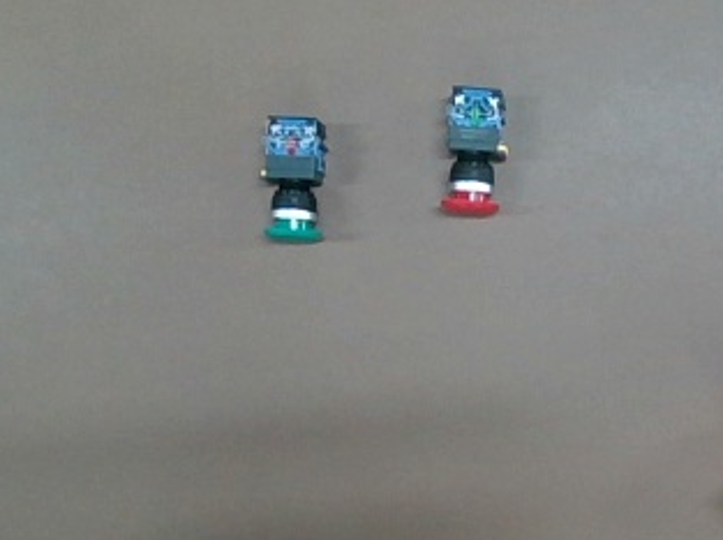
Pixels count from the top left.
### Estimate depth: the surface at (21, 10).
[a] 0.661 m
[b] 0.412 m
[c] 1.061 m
[a] 0.661 m

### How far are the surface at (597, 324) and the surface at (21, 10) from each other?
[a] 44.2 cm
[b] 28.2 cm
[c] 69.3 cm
[a] 44.2 cm

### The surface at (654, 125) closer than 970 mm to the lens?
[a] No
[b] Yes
[b] Yes

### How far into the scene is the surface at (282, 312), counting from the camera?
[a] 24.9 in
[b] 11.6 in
[a] 24.9 in

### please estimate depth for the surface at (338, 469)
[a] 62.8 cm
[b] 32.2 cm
[a] 62.8 cm

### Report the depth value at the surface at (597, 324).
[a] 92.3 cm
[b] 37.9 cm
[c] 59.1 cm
[c] 59.1 cm

